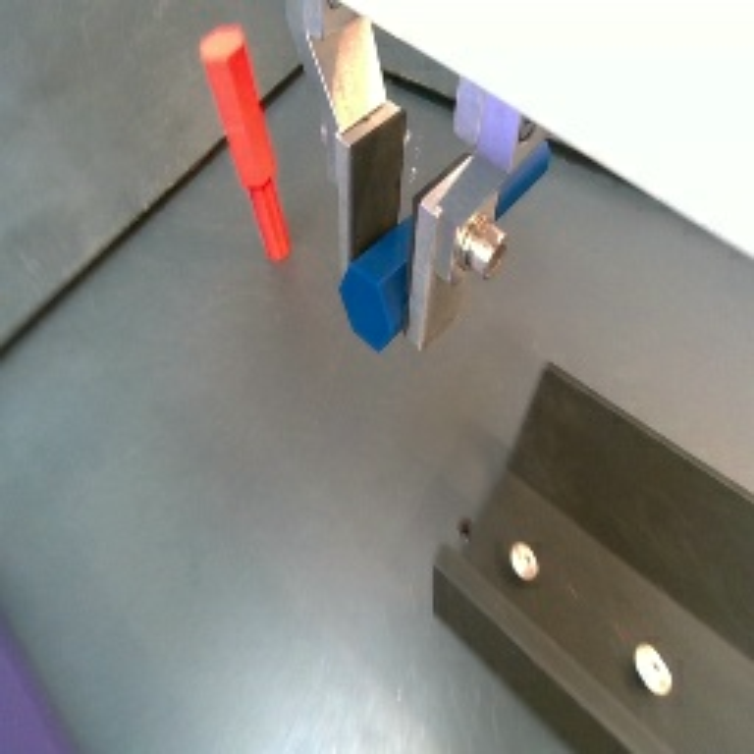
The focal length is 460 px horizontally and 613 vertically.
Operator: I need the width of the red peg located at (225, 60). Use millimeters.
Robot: 20 mm
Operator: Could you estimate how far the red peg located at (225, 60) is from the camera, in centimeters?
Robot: 21.1 cm
